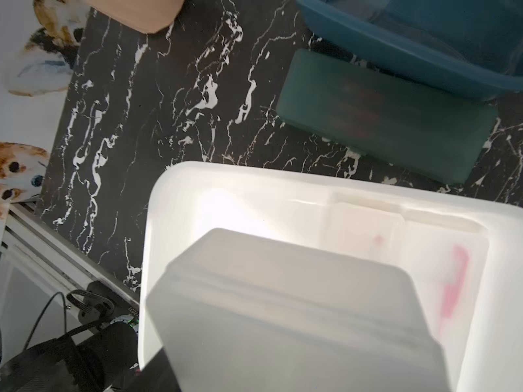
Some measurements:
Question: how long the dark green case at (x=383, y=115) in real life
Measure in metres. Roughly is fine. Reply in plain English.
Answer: Roughly 0.19 metres at its longest.

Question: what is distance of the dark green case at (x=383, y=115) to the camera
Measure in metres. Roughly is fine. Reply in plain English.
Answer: About 0.21 metres.

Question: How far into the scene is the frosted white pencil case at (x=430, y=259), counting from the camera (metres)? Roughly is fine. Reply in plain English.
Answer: The camera is 0.21 metres from the frosted white pencil case at (x=430, y=259).

